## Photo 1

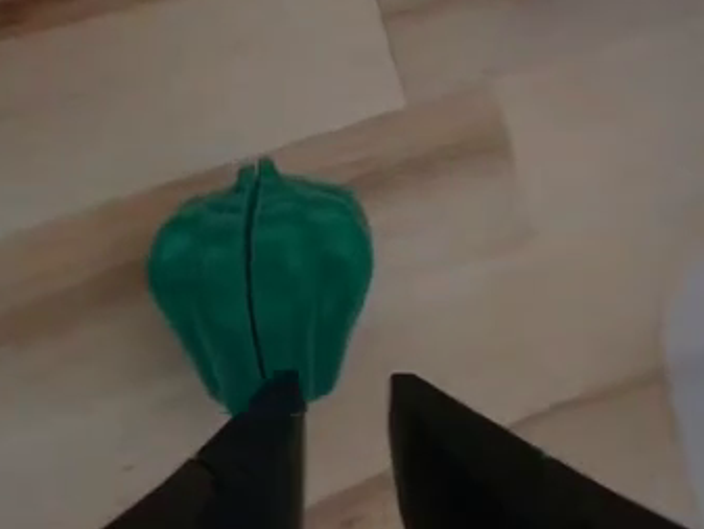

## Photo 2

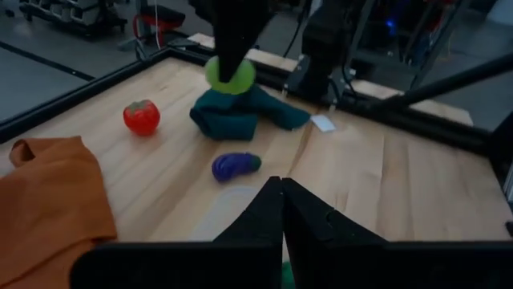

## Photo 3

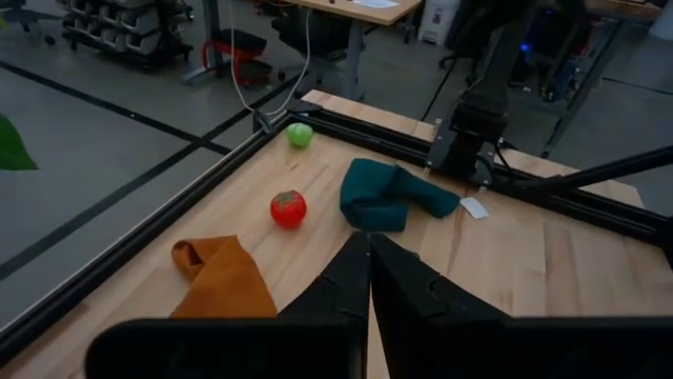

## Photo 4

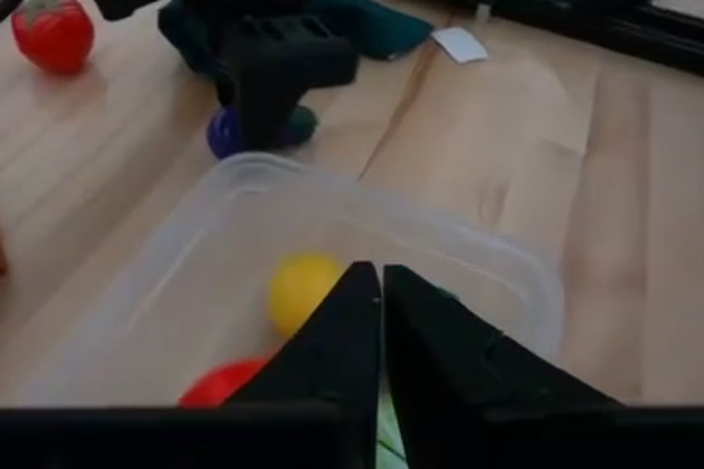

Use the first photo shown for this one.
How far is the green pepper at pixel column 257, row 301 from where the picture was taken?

137 millimetres

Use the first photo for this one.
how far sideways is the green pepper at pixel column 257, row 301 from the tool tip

left 16 millimetres

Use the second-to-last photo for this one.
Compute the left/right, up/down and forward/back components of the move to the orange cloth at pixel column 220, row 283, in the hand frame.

left 143 millimetres / down 169 millimetres / forward 224 millimetres

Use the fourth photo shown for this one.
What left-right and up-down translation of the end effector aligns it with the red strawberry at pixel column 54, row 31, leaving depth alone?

left 201 millimetres / up 27 millimetres

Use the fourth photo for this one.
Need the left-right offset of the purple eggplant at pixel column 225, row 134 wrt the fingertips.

left 75 millimetres

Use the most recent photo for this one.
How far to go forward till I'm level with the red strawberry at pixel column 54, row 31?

317 millimetres

